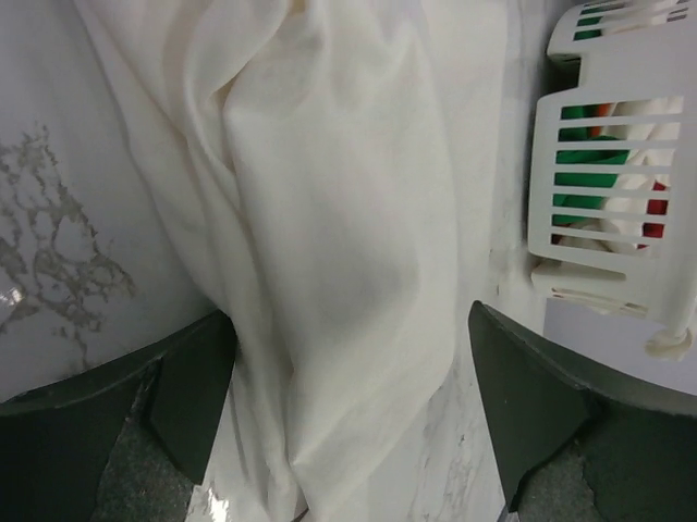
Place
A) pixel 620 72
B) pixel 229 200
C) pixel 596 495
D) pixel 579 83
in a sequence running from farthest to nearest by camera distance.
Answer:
pixel 579 83 > pixel 620 72 > pixel 229 200 > pixel 596 495

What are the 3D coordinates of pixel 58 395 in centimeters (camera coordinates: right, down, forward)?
(-5.2, 2.3, 7.3)

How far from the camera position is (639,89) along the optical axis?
0.380 metres

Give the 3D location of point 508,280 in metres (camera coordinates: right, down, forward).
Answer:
(0.167, 0.019, 0.464)

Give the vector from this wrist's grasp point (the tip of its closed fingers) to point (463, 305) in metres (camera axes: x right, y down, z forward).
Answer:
(0.092, 0.017, 0.204)

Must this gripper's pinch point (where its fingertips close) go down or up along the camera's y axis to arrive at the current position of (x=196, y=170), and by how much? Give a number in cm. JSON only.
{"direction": "up", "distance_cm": 4.6}

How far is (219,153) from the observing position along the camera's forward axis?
4.66 inches

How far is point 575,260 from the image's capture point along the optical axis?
0.449 meters

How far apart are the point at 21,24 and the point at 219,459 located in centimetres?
14.3

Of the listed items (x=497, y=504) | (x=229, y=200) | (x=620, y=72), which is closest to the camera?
(x=229, y=200)

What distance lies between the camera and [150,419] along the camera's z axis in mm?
87

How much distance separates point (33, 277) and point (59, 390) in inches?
1.55

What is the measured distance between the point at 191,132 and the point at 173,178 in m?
0.019

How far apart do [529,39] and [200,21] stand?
41.0 cm

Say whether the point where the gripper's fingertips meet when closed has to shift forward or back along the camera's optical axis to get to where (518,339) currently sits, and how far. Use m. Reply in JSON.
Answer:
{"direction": "back", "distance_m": 0.041}

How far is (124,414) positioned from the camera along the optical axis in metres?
0.078

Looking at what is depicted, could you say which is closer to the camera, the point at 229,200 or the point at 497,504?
the point at 229,200

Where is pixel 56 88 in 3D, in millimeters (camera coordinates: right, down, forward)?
(-71, -42, 101)

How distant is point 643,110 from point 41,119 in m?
0.474

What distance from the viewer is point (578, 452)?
0.076 m

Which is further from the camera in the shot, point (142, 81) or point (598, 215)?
point (598, 215)

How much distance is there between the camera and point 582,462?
0.075 meters

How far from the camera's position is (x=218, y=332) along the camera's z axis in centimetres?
13.0

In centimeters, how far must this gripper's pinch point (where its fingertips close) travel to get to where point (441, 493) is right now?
30.0

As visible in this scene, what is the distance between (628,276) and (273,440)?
41.6 centimetres

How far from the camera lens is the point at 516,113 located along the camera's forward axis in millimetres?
413

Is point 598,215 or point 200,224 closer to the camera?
point 200,224
